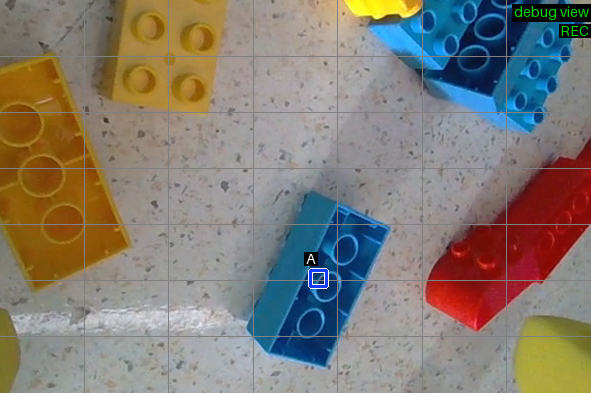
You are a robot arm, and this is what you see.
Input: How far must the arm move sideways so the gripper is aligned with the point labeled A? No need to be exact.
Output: right 2 centimeters
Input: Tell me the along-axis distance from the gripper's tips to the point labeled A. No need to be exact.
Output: 9 centimeters
